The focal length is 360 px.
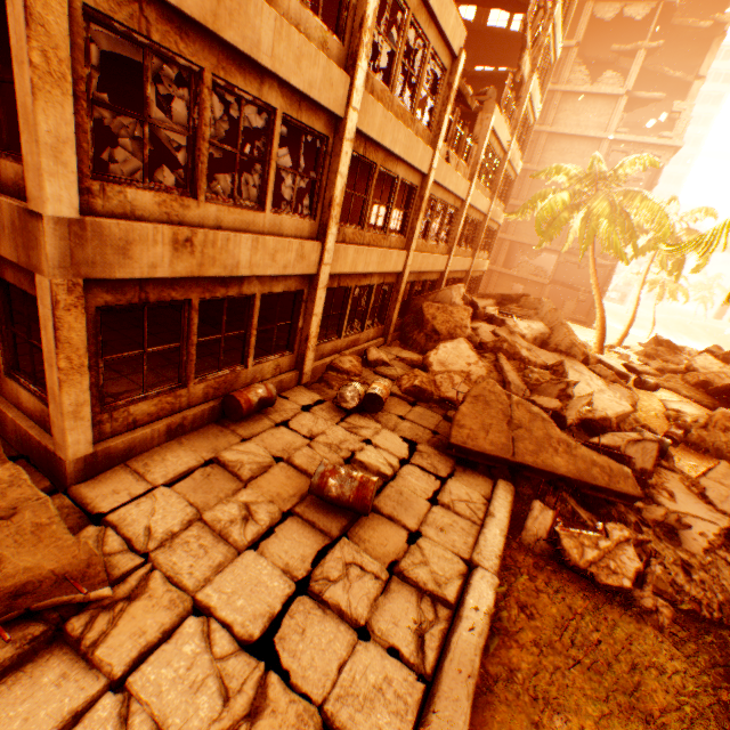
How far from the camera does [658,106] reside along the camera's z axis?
36.2m

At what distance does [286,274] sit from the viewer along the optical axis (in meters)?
7.26

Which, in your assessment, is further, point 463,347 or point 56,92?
point 463,347

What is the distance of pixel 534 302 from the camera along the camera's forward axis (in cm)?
1648

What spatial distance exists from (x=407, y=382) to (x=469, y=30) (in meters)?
22.5

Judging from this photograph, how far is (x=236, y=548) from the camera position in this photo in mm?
4598

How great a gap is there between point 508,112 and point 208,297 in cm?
1775

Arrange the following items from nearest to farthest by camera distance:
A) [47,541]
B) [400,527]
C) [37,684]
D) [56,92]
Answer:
[37,684], [56,92], [47,541], [400,527]

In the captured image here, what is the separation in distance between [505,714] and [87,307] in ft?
21.3

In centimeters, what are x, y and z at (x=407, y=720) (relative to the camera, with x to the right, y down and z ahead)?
(39, 327, 336)

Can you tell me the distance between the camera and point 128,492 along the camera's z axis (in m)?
5.03

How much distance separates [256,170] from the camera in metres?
14.5

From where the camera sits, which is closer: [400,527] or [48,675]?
[48,675]

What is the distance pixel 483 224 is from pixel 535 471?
16.5 m

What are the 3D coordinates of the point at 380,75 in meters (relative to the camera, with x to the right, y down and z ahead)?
(0.55, -10.35, 13.06)

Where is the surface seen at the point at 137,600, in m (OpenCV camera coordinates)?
(-2.35, 2.44, 3.78)

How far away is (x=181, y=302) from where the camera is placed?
222 inches

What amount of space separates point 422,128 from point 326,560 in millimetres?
10890

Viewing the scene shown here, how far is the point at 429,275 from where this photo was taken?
15422mm

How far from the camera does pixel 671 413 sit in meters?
14.1

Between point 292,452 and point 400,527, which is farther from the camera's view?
point 292,452

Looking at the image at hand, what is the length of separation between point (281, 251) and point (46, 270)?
3.67m

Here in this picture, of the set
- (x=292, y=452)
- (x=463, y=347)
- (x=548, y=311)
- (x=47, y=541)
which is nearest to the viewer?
(x=47, y=541)
